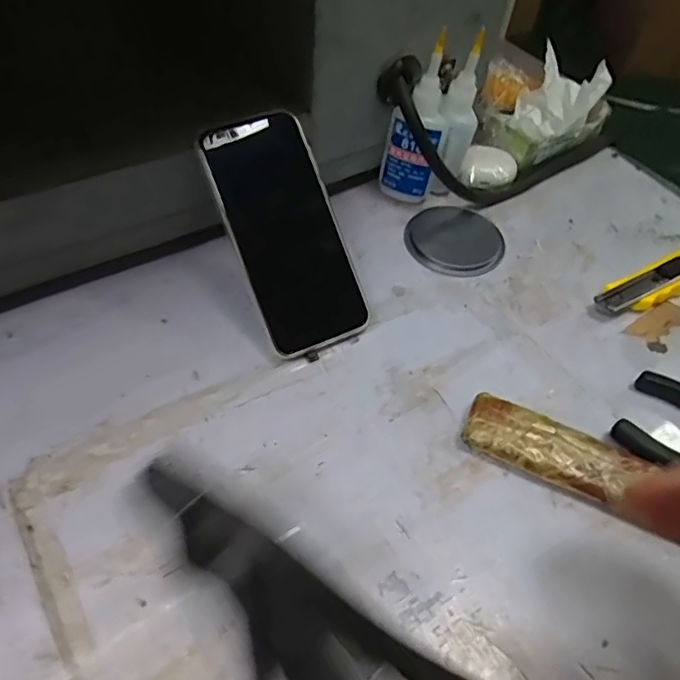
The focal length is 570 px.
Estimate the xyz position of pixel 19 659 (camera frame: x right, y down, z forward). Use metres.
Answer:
(-0.155, 0.154, 0.277)

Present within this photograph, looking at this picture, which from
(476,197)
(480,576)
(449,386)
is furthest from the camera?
(476,197)

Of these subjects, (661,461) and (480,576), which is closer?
(480,576)

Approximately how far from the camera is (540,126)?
0.508 meters

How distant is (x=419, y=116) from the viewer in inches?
17.89

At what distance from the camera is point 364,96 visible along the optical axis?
17.47 inches

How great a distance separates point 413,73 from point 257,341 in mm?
246

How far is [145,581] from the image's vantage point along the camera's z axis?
0.994 feet

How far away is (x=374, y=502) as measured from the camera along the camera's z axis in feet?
1.104

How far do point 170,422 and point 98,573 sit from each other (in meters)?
0.095

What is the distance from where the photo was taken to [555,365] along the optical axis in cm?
40.7

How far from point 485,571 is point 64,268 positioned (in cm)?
33.2

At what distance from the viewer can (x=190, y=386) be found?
0.381 meters

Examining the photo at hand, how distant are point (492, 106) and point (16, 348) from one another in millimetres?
457

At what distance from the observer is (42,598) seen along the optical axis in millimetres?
295

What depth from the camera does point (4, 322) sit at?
0.399 meters

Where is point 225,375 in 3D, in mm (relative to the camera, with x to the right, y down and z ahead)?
(-77, 24, 388)

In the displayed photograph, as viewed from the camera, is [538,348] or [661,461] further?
[538,348]

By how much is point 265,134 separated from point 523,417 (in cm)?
25.5

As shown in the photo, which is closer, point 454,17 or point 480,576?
point 480,576

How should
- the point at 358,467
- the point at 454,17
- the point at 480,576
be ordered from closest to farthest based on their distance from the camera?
the point at 480,576, the point at 358,467, the point at 454,17

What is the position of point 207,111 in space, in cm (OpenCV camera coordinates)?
(-11.2, -19.3, 48.4)

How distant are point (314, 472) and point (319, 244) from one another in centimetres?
15.9
